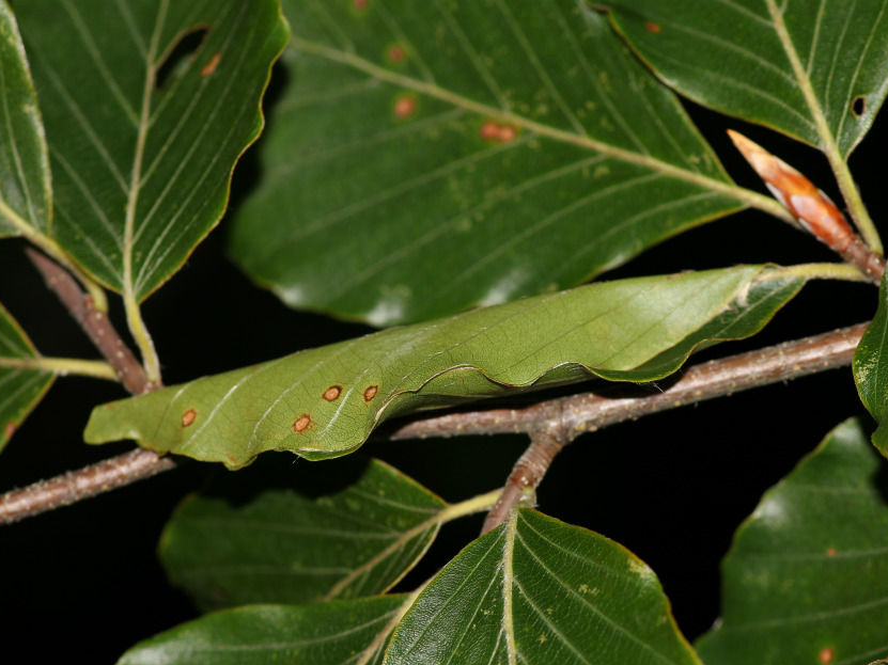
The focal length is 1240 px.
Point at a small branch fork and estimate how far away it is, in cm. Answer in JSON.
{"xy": [621, 409], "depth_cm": 12.8}
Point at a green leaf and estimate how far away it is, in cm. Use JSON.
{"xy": [433, 367], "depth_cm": 11.2}
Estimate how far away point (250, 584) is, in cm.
16.1
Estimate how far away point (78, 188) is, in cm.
13.8
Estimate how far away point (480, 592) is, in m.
0.118
